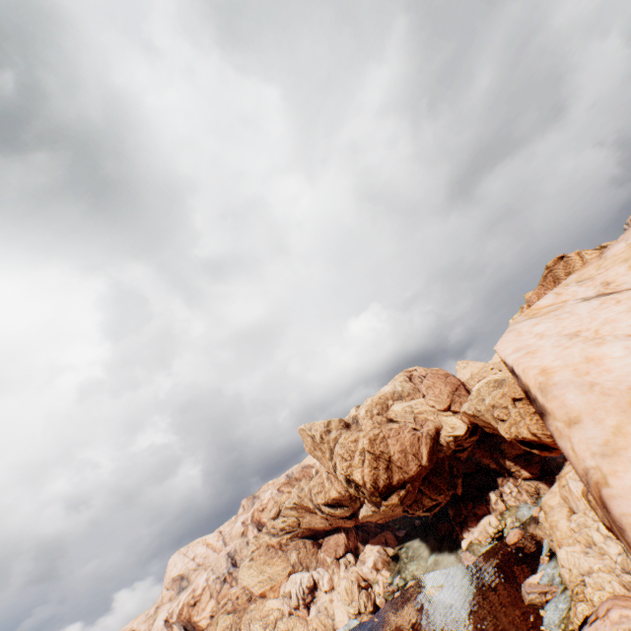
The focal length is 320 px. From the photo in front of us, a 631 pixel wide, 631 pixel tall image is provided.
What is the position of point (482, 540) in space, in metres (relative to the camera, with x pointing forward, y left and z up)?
(71.94, -38.10, -51.37)

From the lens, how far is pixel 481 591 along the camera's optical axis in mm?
56719

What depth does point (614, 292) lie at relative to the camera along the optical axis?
788 centimetres

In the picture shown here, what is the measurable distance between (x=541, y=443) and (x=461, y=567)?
3710 cm

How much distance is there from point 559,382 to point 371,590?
100 metres

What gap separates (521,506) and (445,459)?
2030cm

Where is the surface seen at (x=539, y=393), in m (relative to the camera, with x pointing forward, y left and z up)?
(6.25, -4.44, -1.55)

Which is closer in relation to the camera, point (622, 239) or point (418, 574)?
point (622, 239)

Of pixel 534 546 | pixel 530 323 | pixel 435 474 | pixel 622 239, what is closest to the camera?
pixel 530 323

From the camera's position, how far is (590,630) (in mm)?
15633

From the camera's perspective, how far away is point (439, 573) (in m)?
73.4

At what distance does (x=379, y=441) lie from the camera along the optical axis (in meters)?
72.0

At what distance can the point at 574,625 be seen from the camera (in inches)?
1447

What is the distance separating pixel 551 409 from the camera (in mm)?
5898

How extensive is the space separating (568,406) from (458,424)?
269 feet

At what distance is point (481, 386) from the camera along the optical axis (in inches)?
2734

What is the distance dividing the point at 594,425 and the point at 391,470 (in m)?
73.0

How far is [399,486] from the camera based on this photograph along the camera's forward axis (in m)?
69.4

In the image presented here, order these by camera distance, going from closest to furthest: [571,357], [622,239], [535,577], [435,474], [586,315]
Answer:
[571,357] → [586,315] → [622,239] → [535,577] → [435,474]

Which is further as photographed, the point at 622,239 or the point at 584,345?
the point at 622,239

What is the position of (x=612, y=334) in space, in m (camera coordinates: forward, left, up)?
(6.38, -6.01, -0.39)

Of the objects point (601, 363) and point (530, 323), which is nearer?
point (601, 363)

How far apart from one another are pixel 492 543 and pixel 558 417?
88.1 meters
